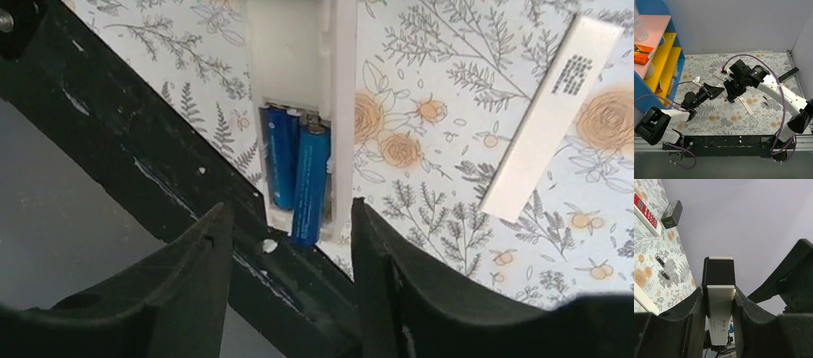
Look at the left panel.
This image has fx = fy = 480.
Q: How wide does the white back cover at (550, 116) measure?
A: It measures about 2.9 cm.
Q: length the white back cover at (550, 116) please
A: Maybe 14.9 cm.
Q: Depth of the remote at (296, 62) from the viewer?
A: About 13.4 cm.
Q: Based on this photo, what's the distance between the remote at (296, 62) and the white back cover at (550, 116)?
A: Around 24.8 cm.
